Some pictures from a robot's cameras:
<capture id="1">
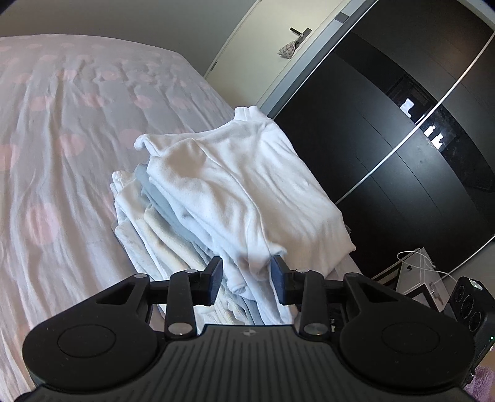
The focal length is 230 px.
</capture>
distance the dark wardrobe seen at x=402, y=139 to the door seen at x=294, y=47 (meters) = 1.08
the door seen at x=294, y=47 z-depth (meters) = 1.49
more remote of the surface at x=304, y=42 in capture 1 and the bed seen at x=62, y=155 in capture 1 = surface at x=304, y=42 in capture 1
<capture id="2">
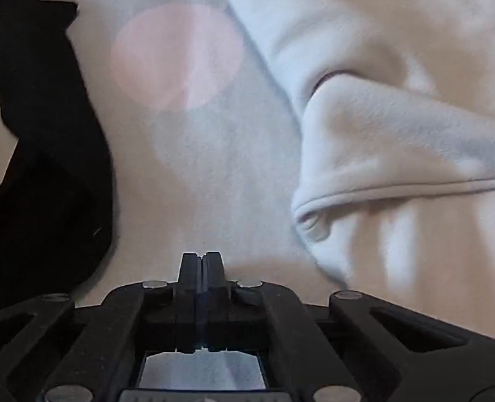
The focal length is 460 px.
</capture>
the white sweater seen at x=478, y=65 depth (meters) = 0.20
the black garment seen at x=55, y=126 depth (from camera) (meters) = 0.19
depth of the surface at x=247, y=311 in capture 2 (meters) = 0.11
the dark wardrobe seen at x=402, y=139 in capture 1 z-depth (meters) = 1.18
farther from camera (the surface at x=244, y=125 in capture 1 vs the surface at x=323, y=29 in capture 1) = surface at x=323, y=29 in capture 1
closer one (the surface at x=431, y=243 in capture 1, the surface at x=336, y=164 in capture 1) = surface at x=431, y=243 in capture 1
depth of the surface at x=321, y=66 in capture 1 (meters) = 1.44
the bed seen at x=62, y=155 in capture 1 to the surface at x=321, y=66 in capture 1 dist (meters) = 1.71
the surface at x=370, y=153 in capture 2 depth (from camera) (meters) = 0.17
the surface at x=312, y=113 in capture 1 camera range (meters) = 1.57
